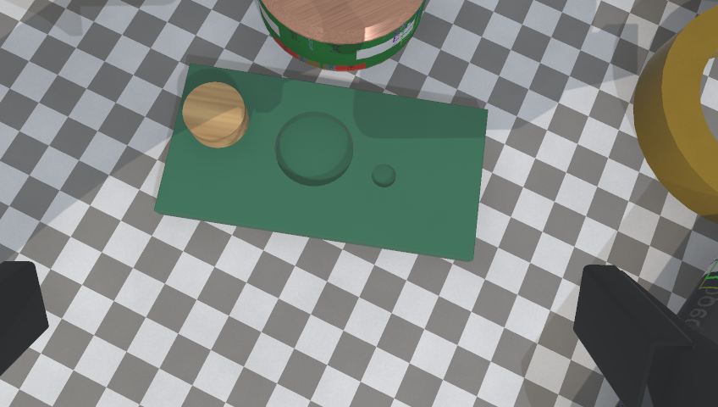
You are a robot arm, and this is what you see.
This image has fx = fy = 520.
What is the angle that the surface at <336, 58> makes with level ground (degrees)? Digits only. 90
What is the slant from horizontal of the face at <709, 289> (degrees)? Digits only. 82
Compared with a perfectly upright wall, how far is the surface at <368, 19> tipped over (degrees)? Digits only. 90
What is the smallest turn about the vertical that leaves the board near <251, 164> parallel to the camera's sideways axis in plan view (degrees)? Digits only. 9
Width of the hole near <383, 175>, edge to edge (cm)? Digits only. 1
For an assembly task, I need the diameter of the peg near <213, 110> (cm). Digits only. 3
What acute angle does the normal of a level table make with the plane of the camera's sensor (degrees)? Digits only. 77
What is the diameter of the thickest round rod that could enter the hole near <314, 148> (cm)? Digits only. 4
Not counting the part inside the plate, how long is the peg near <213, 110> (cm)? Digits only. 1
